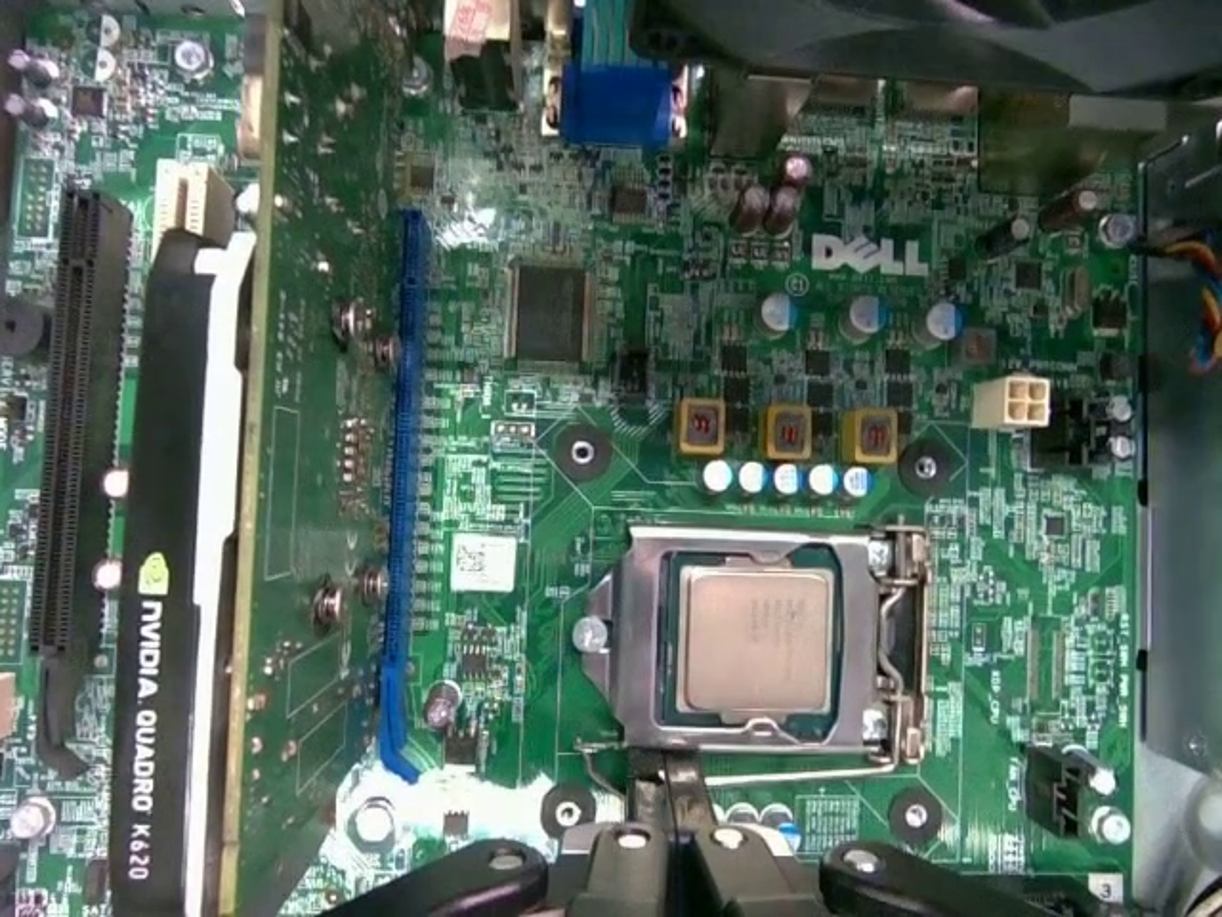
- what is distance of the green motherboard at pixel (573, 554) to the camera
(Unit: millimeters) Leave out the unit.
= 159
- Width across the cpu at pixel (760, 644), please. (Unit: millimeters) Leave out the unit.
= 32
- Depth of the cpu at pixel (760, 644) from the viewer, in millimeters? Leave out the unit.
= 156
